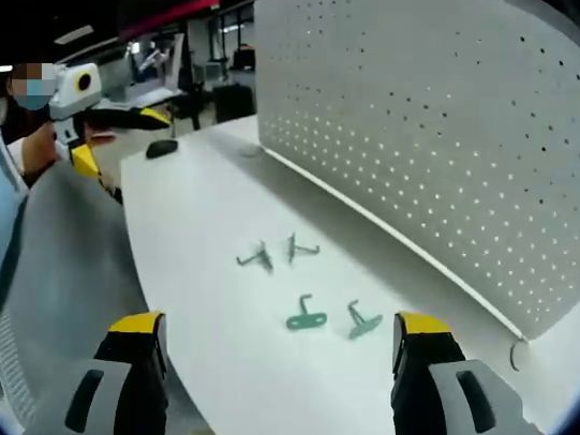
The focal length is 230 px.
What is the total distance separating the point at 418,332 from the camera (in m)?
0.077

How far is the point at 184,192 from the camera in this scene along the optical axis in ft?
1.334

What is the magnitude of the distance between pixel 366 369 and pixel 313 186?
0.323m

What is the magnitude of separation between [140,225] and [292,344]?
31.2 centimetres

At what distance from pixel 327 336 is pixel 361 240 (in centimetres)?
15.9

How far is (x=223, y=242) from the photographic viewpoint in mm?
318

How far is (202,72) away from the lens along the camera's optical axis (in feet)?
12.960

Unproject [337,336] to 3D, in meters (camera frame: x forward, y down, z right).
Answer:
(0.221, 0.131, 0.053)

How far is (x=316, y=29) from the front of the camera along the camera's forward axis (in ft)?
0.845

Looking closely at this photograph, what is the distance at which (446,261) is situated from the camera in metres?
0.271

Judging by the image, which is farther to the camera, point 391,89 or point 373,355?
point 391,89

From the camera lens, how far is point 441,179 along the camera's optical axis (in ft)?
0.777

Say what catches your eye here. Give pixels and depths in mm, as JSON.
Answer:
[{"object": "table", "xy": [201, 224], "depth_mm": 344}, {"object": "plate", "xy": [436, 138], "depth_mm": 218}, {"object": "green hooks", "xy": [308, 321], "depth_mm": 221}]

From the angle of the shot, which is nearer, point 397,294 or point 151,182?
point 397,294

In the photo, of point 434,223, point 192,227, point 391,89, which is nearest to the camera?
point 391,89

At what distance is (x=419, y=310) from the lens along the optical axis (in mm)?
239

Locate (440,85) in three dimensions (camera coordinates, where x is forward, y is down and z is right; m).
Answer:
(0.181, -0.146, 0.172)

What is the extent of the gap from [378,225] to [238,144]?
0.410 metres
